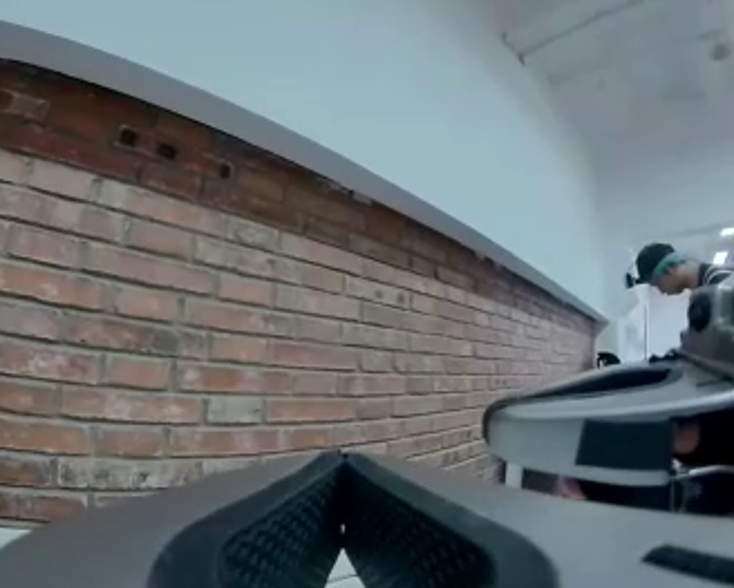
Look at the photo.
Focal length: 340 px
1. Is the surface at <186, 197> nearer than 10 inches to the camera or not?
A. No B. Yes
A.
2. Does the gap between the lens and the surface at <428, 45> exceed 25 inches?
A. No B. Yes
B.
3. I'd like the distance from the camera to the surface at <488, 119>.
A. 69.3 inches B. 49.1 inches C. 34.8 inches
B.
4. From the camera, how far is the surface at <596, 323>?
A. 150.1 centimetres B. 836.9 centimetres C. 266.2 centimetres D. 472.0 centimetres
C.
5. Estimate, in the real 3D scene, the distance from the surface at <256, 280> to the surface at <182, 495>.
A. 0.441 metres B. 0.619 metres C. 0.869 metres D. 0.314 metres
B.
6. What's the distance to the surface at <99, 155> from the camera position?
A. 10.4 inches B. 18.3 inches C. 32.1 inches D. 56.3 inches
B.
